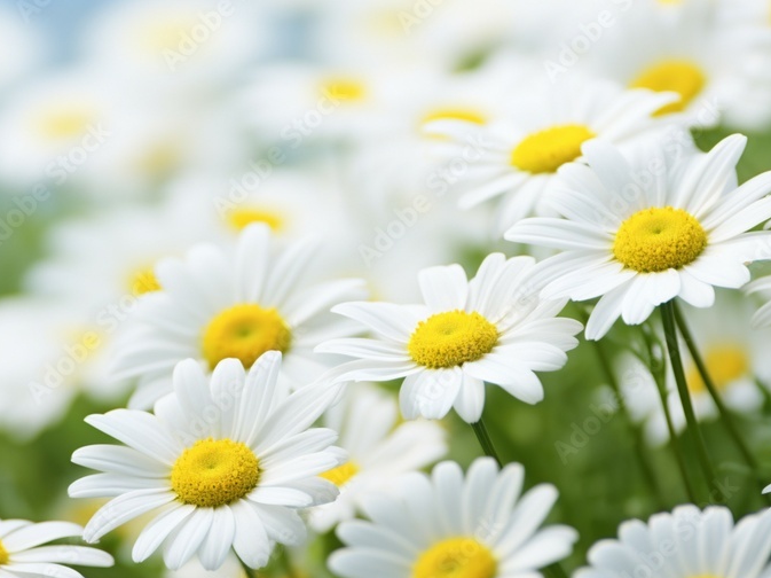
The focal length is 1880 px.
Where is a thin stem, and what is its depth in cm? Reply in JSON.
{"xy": [685, 393], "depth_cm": 32.8}
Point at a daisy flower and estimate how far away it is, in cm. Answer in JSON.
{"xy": [654, 231], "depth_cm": 33.4}
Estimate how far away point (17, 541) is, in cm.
34.3
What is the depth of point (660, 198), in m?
0.341
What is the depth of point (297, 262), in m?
0.379
